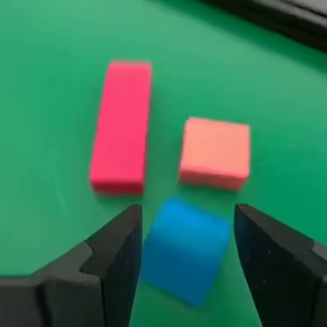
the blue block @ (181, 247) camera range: 0.11 m.
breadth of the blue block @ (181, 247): 0.03 m.
